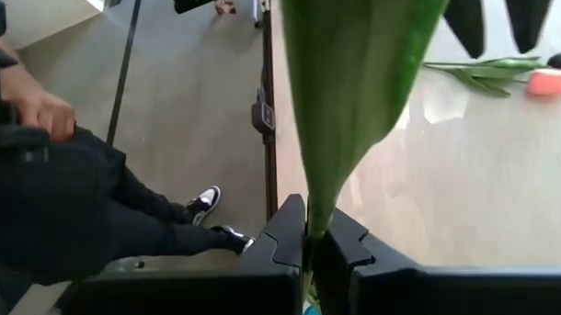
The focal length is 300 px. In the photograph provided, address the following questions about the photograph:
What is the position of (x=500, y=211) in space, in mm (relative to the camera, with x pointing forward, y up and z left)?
(413, -76, -308)

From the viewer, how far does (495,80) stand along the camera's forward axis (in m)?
0.470

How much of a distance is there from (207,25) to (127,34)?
876 mm

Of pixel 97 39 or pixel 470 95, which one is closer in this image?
pixel 470 95

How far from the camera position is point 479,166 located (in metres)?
0.442

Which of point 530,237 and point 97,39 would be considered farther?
point 97,39

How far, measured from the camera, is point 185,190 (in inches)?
66.82

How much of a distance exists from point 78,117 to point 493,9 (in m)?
2.705

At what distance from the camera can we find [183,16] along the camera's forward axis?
89.98 inches

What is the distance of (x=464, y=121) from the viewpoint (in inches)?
18.56

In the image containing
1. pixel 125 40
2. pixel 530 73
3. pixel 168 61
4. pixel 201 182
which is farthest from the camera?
pixel 125 40

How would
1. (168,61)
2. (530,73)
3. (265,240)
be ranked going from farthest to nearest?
1. (168,61)
2. (530,73)
3. (265,240)

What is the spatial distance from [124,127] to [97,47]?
1067 millimetres

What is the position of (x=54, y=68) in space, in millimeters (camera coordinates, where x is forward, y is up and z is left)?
(2776, 832, 2111)

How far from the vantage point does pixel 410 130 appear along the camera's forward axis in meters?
0.499

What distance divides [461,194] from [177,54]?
2.141 metres

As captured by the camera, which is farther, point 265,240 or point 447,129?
point 447,129

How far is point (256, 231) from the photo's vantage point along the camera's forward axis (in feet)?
4.730

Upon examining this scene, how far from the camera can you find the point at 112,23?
2691 millimetres

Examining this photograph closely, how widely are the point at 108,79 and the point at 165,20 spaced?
2.154 feet

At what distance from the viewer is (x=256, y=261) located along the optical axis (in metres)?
0.060

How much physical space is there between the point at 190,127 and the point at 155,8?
133.4cm

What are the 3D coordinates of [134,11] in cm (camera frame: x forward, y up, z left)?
(261.5, 128.8, 128.5)
